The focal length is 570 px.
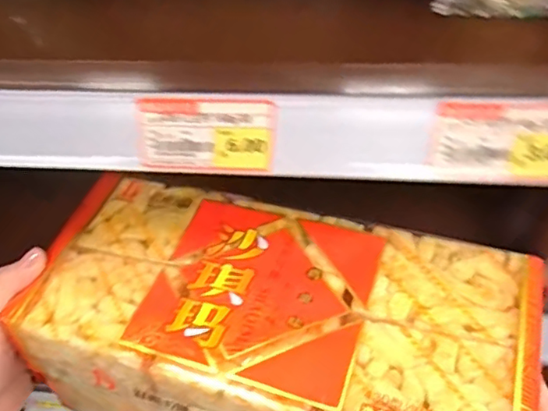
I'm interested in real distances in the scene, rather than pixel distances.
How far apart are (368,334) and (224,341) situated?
0.220 feet

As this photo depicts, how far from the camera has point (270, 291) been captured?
0.925ft

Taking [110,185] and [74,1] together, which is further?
[74,1]

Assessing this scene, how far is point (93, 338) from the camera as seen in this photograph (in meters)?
0.264

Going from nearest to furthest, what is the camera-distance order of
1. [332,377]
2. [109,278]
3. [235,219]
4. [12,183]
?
1. [332,377]
2. [109,278]
3. [235,219]
4. [12,183]

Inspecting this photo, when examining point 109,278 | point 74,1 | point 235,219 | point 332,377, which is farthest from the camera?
point 74,1

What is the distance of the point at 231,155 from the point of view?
30.4 cm

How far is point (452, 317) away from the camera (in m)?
0.273

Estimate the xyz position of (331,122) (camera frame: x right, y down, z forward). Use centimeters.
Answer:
(2.8, -4.1, 30.1)

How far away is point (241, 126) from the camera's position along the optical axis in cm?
29.8

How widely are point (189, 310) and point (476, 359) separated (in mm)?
131

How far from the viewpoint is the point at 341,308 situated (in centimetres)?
27.8

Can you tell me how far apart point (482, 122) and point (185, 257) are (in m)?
0.164

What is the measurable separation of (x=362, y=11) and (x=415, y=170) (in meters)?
0.128

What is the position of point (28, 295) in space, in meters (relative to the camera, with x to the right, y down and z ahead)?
(-0.127, 0.047, 0.278)

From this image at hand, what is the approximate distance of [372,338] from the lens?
0.265 metres

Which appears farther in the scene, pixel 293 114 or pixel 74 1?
pixel 74 1

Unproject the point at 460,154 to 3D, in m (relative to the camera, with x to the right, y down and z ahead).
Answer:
(0.092, -0.024, 0.304)

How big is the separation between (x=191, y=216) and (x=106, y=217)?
0.050m

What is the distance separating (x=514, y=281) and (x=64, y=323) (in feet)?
0.728

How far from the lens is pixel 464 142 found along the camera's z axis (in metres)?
0.302

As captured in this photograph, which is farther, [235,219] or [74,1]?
[74,1]

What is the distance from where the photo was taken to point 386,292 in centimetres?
28.4
